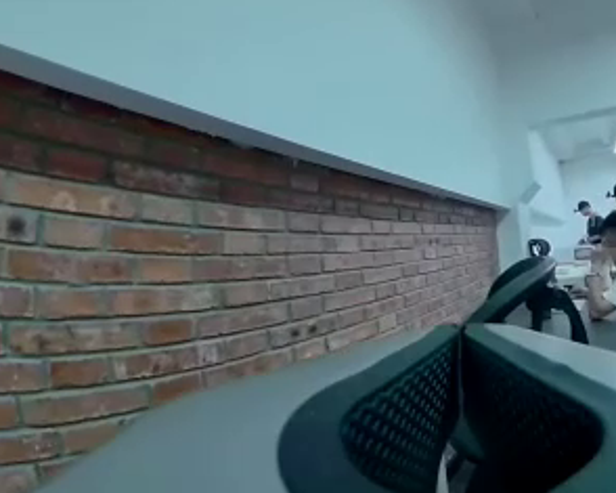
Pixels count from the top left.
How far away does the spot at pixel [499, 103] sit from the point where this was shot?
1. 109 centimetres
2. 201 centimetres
2
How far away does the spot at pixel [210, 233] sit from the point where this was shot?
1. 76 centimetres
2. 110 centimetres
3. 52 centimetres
1
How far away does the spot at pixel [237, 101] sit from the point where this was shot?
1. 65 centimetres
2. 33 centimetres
1
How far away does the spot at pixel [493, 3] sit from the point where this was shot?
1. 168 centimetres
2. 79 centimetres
1
